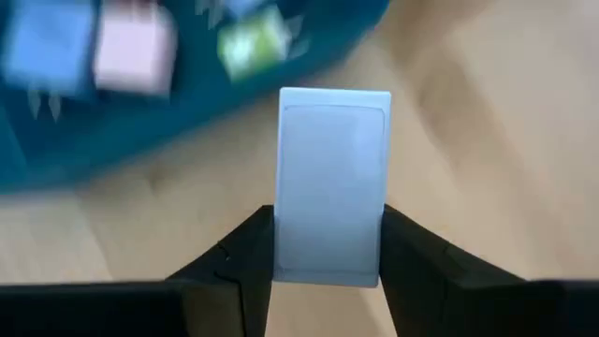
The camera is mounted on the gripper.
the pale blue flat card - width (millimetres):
34
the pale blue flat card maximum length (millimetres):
60
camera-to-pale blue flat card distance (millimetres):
93
